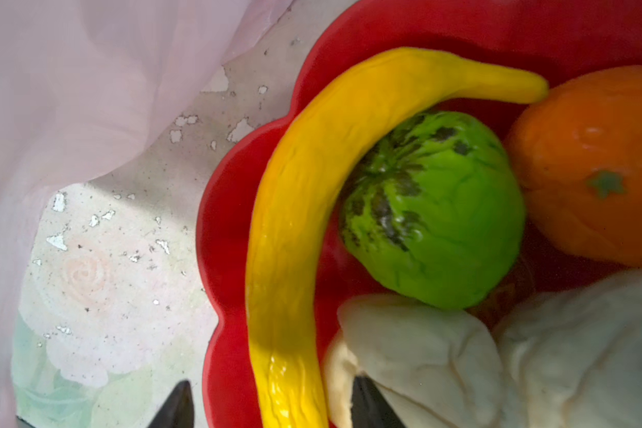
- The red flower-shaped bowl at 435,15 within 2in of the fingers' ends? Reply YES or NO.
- NO.
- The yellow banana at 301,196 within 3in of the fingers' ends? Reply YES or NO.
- YES.
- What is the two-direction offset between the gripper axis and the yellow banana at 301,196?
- Right: 0.5in, then up: 1.3in.
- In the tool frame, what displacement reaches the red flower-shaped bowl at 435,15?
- Right: 2.6in, then up: 3.4in, then forward: 3.4in.
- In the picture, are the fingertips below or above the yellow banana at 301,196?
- Below.
